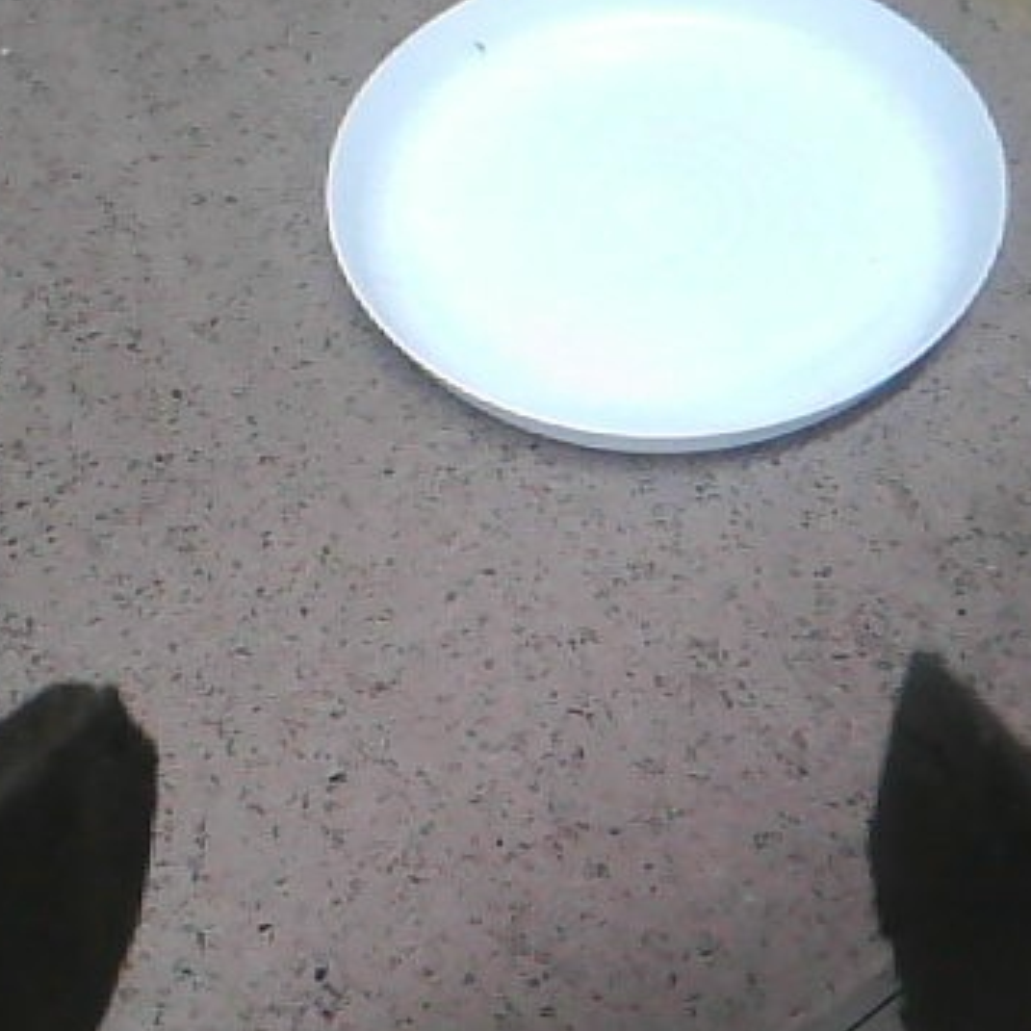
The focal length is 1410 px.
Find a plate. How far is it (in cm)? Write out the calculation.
Pixel: (662, 200)
Edges: (327, 200), (1003, 200)
Span in pixels = 1003 - 327 = 676 px
True span ≈ 18.1 cm
Depth = focal length * true span / span in pixels = 1410 * 18.1 / 676 = 37.8 cm
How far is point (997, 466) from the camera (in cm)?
34.9
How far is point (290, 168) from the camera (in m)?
0.42
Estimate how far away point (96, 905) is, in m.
0.10
